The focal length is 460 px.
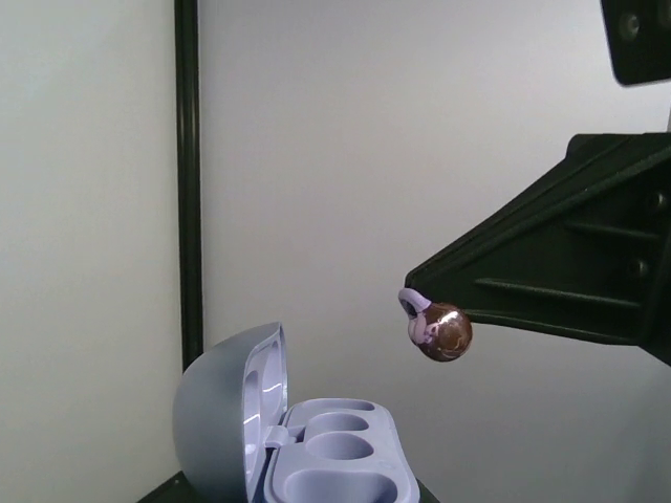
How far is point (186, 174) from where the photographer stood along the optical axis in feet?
2.717

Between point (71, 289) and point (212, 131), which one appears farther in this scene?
point (212, 131)

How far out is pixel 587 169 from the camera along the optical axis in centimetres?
14.8

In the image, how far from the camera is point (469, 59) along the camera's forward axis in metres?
0.636

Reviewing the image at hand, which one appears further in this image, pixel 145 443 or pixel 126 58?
pixel 145 443

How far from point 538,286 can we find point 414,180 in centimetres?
55.1

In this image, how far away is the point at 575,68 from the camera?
1.915ft

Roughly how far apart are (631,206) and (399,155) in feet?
1.841

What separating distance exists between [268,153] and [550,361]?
54.4 cm

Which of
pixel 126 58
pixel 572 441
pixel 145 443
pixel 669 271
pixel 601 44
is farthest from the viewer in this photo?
pixel 145 443

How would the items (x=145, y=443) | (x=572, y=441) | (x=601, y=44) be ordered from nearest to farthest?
(x=601, y=44) → (x=572, y=441) → (x=145, y=443)

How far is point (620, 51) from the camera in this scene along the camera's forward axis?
166 mm

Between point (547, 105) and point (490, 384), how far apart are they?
39.7 centimetres

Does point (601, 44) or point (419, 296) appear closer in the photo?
point (419, 296)

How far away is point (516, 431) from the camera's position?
652 millimetres

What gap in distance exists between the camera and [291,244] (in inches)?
30.79

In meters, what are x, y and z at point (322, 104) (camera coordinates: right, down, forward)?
(-0.021, -0.236, 0.733)

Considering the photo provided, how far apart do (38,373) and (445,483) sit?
0.610 metres

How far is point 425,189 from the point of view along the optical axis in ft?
2.226

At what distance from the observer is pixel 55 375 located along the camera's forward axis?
2.078ft

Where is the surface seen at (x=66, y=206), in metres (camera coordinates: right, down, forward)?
(-0.376, -0.062, 0.637)

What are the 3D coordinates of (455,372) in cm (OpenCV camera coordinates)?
(18.1, 18.2, 68.4)

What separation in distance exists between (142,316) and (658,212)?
0.778 meters
